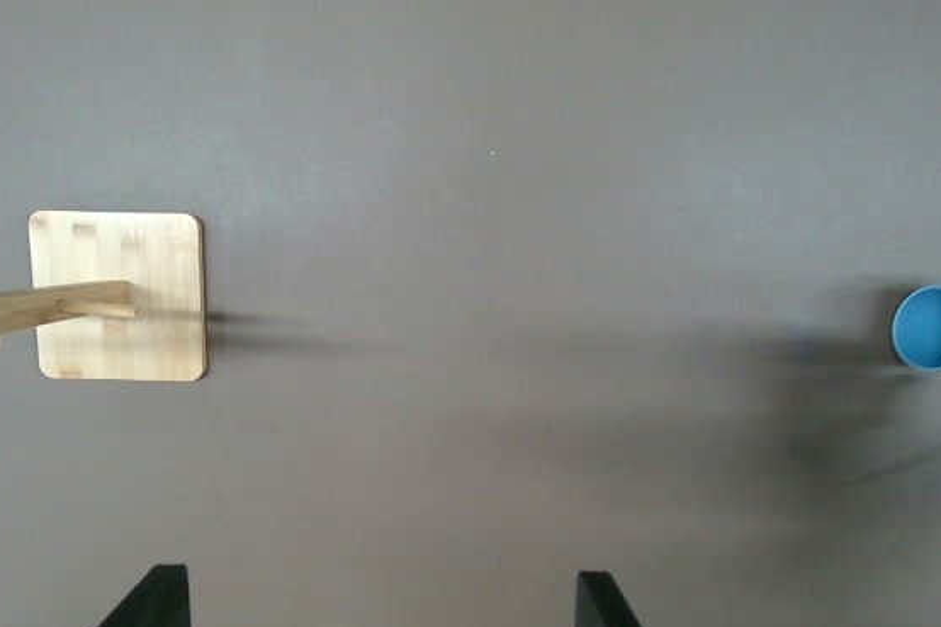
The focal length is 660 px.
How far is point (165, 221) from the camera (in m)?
0.615
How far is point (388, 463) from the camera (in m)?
0.664
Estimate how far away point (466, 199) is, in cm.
62.2
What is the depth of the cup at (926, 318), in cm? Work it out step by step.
True size ~ 8.2 cm
Opposite edges: (926, 286), (926, 371)
Apparent size = 371 - 286 = 85 px
Distance = focal length * true size / apparent size = 660 * 8.2 / 85 = 63.7 cm
